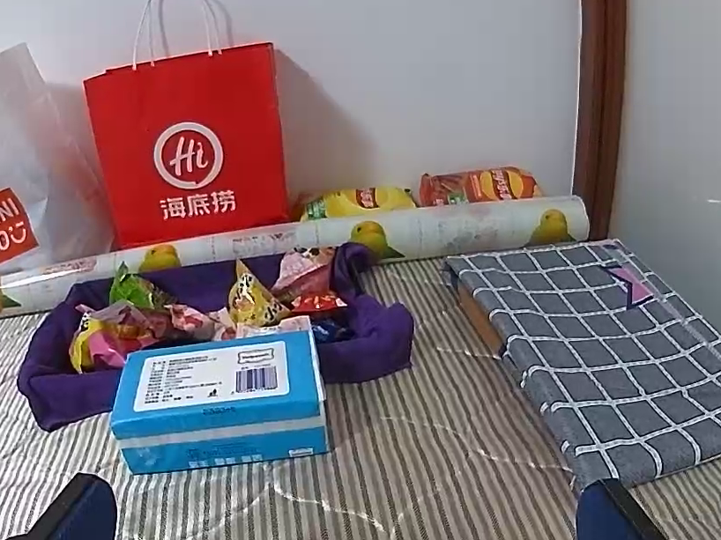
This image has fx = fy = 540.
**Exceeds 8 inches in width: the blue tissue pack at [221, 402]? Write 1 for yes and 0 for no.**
0

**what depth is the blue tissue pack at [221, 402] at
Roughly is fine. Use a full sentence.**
The distance between the lens and the blue tissue pack at [221, 402] is 14 inches.

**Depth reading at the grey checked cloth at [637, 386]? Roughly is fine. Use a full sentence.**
In camera coordinates, the grey checked cloth at [637, 386] has a depth of 16 inches.

